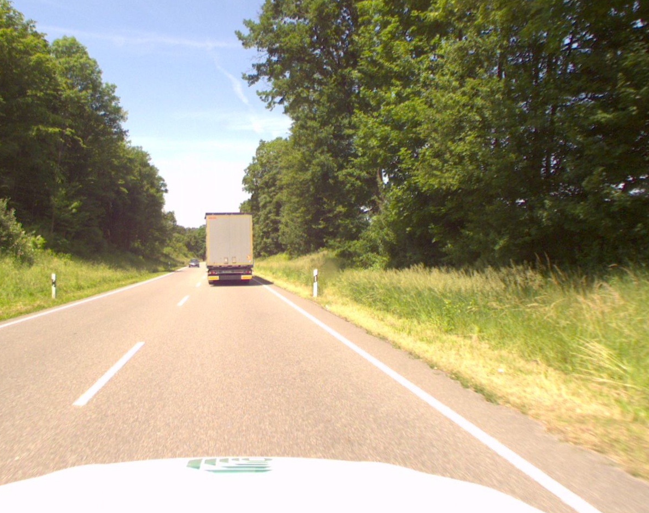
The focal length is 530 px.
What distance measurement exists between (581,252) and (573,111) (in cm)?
469

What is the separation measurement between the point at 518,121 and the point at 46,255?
33607 mm

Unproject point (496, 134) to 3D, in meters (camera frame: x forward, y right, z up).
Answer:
(13.55, 3.87, 2.84)

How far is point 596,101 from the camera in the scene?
38.3 feet

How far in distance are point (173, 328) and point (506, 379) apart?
274 inches

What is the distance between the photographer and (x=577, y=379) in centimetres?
775

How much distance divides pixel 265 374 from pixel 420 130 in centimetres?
1142

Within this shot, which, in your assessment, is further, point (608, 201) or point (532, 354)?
point (608, 201)

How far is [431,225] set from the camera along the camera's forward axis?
2072 centimetres

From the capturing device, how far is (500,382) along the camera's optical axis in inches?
255

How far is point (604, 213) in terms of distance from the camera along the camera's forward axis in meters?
12.5

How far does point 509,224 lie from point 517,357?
595cm

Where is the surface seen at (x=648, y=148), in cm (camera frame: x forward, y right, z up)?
(1223, 632, 215)

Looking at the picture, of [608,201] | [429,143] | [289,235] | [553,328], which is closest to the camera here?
[553,328]

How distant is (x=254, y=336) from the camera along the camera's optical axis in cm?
1016

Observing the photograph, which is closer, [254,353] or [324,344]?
[254,353]

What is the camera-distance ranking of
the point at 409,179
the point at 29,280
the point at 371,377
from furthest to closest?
the point at 29,280 > the point at 409,179 > the point at 371,377

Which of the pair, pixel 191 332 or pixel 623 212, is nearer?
pixel 191 332

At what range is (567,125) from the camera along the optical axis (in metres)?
12.5

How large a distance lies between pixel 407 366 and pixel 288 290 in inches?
660

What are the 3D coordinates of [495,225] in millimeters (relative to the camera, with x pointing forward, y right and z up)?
(14676, 4149, 784)

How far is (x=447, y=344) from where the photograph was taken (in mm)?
9303

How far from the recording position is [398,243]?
2315 centimetres
